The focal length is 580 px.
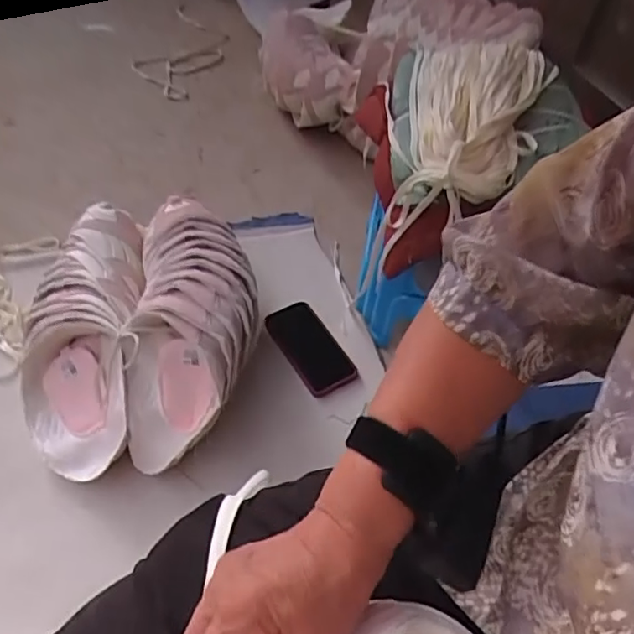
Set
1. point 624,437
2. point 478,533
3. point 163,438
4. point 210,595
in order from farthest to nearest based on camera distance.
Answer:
point 163,438
point 478,533
point 210,595
point 624,437

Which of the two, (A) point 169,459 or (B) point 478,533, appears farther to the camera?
(A) point 169,459

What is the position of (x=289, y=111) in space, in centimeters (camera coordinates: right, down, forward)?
(-6.4, -48.0, 136.2)

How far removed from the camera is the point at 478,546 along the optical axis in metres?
0.317

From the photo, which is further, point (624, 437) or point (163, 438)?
point (163, 438)

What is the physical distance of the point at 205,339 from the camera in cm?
73.7

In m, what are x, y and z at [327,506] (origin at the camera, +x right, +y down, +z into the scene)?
(0.006, 0.100, 0.309)

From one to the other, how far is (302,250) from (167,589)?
2.642ft

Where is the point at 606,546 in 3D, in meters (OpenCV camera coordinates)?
(0.107, 0.085, 0.215)

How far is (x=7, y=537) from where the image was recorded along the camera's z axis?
2.377 ft

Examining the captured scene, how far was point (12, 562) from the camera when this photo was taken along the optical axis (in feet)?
2.337

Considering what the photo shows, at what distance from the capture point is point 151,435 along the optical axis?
769mm

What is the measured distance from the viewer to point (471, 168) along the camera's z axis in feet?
2.193

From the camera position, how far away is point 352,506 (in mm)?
296

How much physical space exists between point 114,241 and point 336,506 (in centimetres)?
67.0

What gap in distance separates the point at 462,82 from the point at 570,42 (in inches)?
18.20

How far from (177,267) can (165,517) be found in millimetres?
336

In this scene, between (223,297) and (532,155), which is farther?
(223,297)

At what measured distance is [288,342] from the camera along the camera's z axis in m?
0.920

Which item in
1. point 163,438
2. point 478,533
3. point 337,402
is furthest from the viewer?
point 337,402

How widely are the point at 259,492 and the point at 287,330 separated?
505mm

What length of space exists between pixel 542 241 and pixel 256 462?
602mm

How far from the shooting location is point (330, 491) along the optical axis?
0.315m
